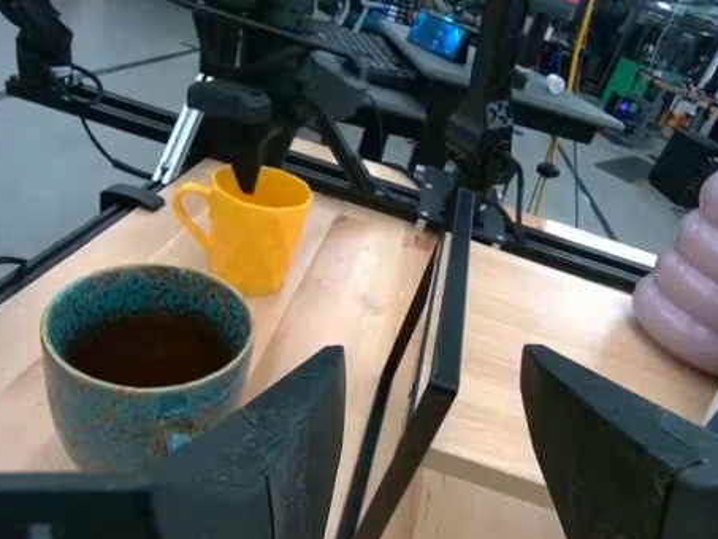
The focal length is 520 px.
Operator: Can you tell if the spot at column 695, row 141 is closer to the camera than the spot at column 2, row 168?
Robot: No.
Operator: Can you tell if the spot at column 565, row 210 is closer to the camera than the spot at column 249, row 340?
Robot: No.
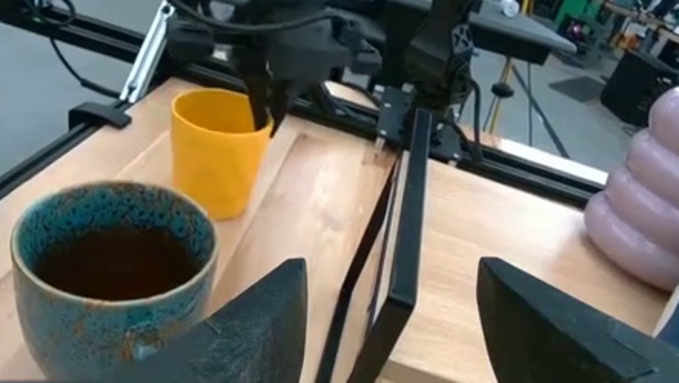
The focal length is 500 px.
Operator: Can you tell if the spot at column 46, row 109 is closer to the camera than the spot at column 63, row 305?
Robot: No.
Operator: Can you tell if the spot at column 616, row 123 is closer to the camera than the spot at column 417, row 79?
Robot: No.
